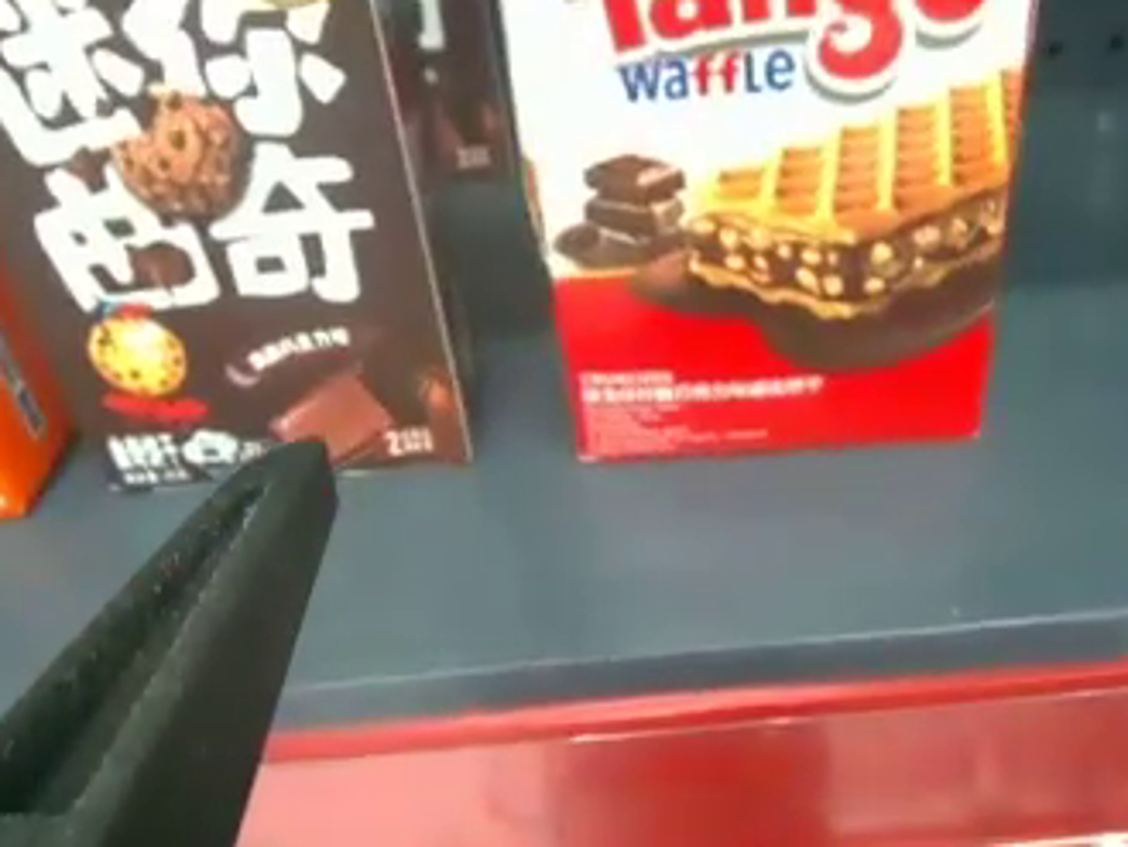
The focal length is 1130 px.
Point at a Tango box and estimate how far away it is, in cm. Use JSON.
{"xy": [780, 159], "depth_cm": 22.4}
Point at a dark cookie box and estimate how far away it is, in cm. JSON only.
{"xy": [169, 200], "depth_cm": 22.7}
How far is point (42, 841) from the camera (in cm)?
7.5
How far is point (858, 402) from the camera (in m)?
0.262
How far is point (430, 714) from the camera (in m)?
0.222
